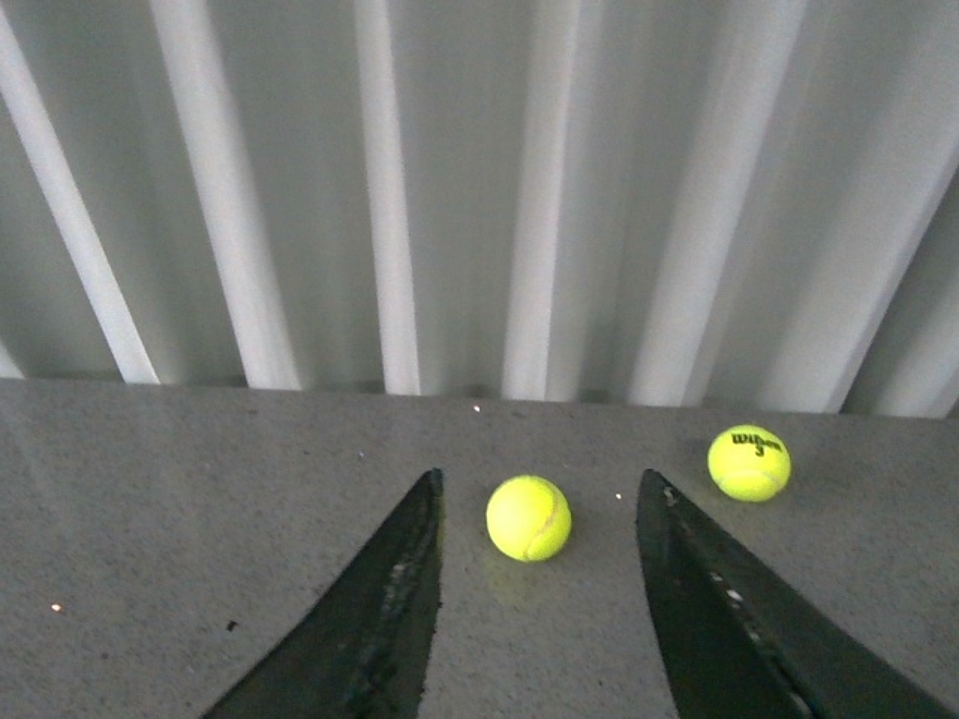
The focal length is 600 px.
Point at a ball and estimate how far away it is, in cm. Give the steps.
Location: (528, 513)
Edges: (498, 488), (560, 550)
Span in pixels = sqrt((560 - 498)^2 + (550 - 488)^2) = 88 px
Actual span: about 6.7 cm
Depth = focal length * actual span / span in pixels = 600 * 6.7 / 88 = 45.7 cm
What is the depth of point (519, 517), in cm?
45.8
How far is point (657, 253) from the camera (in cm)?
57.5
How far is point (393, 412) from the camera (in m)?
0.648
